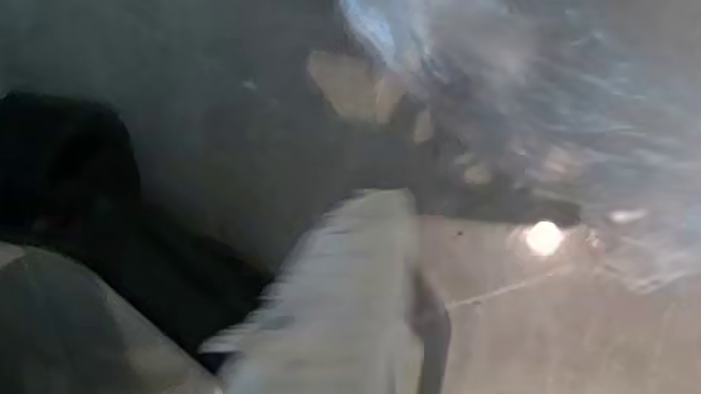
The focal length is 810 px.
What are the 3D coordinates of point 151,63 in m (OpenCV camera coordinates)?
(-0.136, -0.094, 0.636)

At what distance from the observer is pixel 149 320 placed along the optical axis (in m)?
0.417

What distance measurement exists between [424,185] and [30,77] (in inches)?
11.59

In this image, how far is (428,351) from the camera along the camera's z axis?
2.144 ft

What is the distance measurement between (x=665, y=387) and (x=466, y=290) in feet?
0.590

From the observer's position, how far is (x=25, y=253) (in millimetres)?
413

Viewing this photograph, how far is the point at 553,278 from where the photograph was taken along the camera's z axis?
60.8 cm

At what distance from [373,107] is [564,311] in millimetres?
212

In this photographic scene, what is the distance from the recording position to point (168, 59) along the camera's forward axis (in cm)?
63.3

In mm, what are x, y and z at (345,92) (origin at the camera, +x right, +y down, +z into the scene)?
(0, -74, 606)

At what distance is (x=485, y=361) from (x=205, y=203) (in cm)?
24.8

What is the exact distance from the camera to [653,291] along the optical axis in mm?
592

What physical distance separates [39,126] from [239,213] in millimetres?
152

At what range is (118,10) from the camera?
2.067ft

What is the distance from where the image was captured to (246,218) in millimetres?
656

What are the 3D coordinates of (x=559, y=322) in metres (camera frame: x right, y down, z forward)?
(0.163, 0.098, 0.617)

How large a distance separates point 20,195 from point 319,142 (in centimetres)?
22.5

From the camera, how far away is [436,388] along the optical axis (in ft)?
2.161
